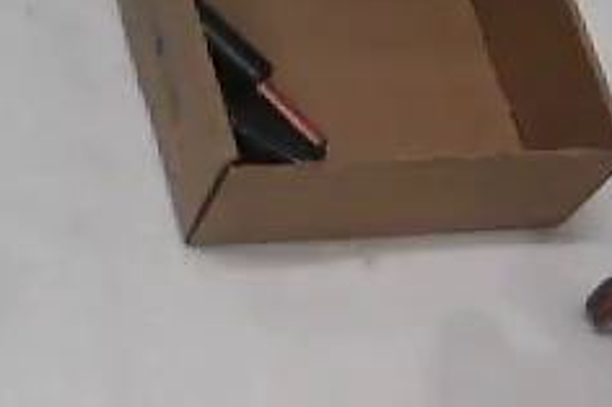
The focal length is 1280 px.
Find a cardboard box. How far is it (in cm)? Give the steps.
Position in the image: (395, 190)
Endpoints: (127, 40), (583, 17)
Span in pixels = sqrt((583 - 127)^2 + (40 - 17)^2) = 457 px
Real span: about 15.9 cm
Distance from the camera = focal length * real span / span in pixels = 1280 * 15.9 / 457 = 44.5 cm
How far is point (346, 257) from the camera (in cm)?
43.5
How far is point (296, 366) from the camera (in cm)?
40.8
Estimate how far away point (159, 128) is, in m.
0.414
